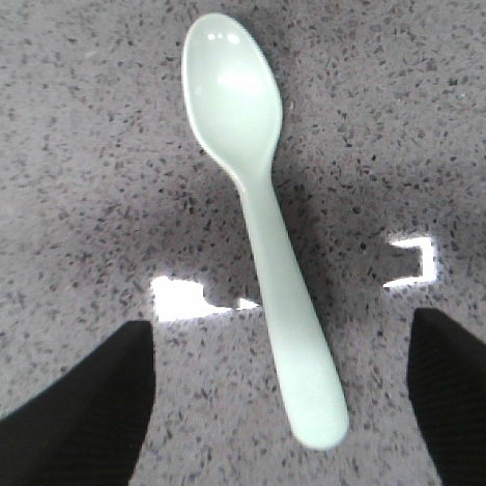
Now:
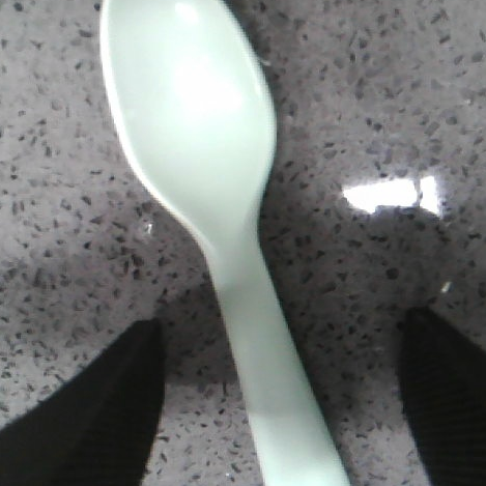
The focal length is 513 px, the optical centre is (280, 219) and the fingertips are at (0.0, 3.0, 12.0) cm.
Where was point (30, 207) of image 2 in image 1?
[127, 165]
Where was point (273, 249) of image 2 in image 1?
[279, 193]
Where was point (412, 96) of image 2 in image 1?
[365, 96]
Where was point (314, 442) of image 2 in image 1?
[306, 323]
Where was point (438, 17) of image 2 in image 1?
[378, 50]
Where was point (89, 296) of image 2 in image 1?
[160, 225]
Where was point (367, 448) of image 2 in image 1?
[343, 335]
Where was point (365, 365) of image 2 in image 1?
[340, 274]
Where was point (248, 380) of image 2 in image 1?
[261, 270]
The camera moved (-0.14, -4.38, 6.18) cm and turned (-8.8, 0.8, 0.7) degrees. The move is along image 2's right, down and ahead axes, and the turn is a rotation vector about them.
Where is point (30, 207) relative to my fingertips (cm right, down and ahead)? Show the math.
Match in image 1: (127, 165)
Lens distortion: small
With the camera's turn undone = (127, 165) rotated by (8.8, -0.8, -0.7) degrees = (114, 85)
Shift in y = 85 - 207 = -122 px
Pixels from centre = 85 - 219 = -134 px
Depth = (focal length * move down - pixels from centre * move ahead) / shift = (513 * (-4.38) - (-134) * 6.18) / (-122) = (-2246.94 - (-828.12)) / (-122) = -1418.82 / (-122) = 11.6 cm
Right of the camera = (x - centre x) * depth / focal length = (30 - 280) * 11.6 / 513 = -5.7 cm
Down from the camera = (y - centre y) * depth / focal length = (207 - 219) * 11.6 / 513 = -0.3 cm
From the fingertips = (right, down, depth) - fingertips = (-5.7, -0.3, 11.6) - (0.0, 3.0, 12.0) = (-5.7, -3.3, -0.4) cm
Between the fingers? no
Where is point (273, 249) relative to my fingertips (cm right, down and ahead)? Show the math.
Match in image 1: (279, 193)
Lens distortion: small
With the camera's turn undone = (279, 193) rotated by (8.8, -0.8, -0.7) degrees = (271, 113)
Shift in y = 113 - 249 = -136 px
Pixels from centre = 113 - 219 = -106 px
Depth = (focal length * move down - pixels from centre * move ahead) / shift = (513 * (-4.38) - (-106) * 6.18) / (-136) = (-2246.94 - (-655.08)) / (-136) = -1591.86 / (-136) = 11.7 cm
Right of the camera = (x - centre x) * depth / focal length = (273 - 280) * 11.7 / 513 = -0.2 cm
Down from the camera = (y - centre y) * depth / focal length = (249 - 219) * 11.7 / 513 = 0.7 cm
From the fingertips = (right, down, depth) - fingertips = (-0.2, 0.7, 11.7) - (0.0, 3.0, 12.0) = (-0.2, -2.3, -0.3) cm
Between the fingers? no
